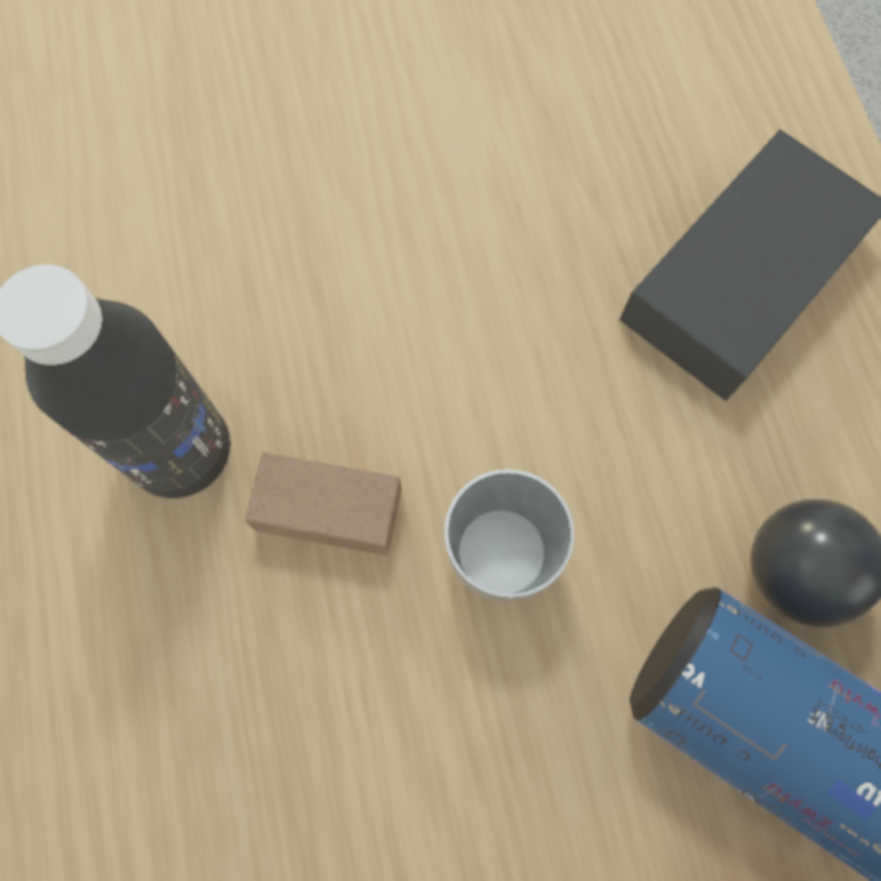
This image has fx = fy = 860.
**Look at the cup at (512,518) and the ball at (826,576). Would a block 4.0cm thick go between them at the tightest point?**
Yes

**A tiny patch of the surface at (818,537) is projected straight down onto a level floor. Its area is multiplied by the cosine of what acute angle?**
24°

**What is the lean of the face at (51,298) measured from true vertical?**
90°

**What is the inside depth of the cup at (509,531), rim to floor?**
4.7cm

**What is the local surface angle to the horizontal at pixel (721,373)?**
90°

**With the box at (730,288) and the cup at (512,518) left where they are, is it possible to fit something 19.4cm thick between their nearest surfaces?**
No

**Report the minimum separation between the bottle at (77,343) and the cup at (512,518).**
11.4cm

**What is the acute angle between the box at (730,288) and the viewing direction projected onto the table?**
41°

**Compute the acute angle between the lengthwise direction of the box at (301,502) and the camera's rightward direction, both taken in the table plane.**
11°

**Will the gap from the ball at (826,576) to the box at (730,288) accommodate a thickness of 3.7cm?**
Yes

